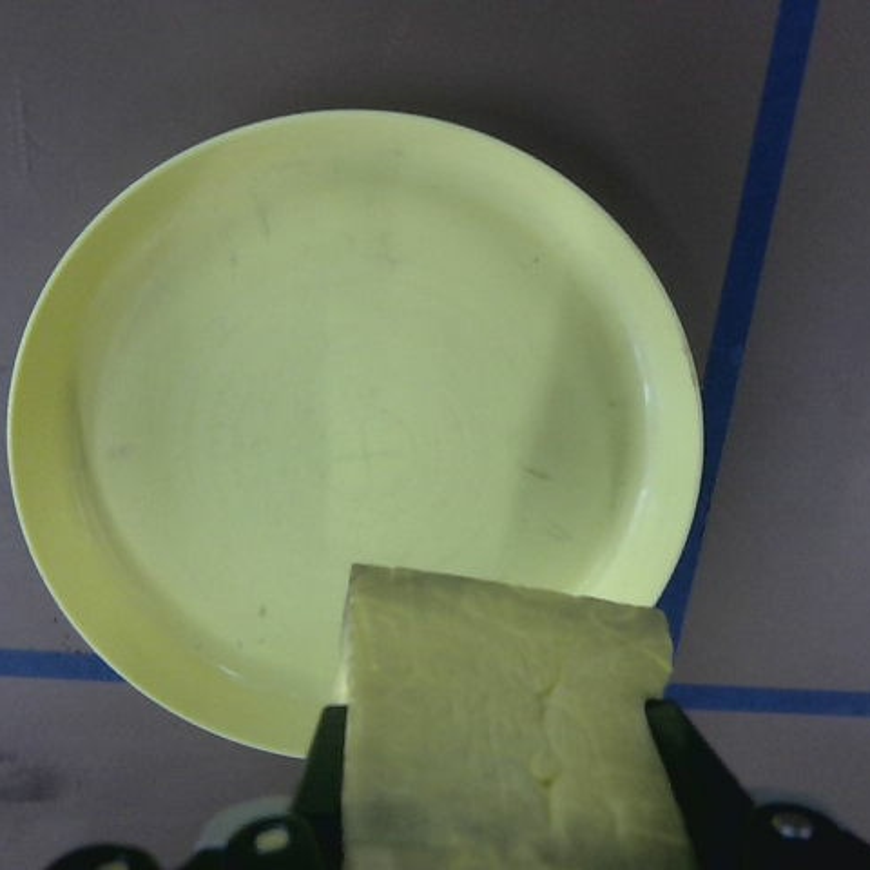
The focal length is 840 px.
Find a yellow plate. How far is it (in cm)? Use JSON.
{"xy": [352, 336], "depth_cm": 23.1}
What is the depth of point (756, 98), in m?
0.218
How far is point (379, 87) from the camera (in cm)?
21.1
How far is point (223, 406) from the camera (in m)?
0.235
